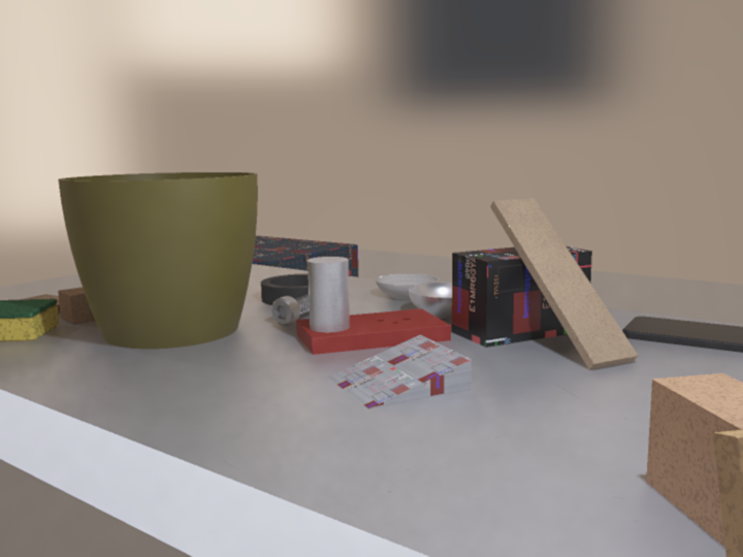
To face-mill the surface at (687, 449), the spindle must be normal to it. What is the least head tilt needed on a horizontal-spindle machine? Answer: 0 degrees
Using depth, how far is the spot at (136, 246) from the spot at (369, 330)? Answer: 9in
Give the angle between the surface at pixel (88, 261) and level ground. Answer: 80 degrees
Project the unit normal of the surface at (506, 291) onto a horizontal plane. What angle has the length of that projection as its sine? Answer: 90 degrees
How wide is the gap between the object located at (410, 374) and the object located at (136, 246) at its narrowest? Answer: 7in
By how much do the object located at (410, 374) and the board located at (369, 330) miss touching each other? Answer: 2in
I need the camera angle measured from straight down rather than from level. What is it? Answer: 79 degrees
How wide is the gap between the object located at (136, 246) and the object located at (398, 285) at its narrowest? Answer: 7in
